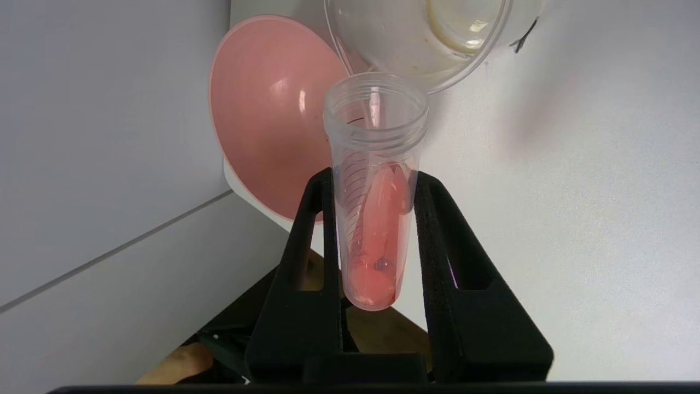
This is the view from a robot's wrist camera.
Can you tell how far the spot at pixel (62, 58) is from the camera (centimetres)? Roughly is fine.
24 centimetres.
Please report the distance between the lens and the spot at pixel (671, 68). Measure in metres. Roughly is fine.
0.18 metres.
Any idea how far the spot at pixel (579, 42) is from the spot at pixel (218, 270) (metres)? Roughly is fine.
0.58 metres.
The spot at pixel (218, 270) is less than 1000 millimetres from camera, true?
Yes.
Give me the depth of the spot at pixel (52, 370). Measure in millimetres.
375 millimetres.
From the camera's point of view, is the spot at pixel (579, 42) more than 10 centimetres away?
Yes.
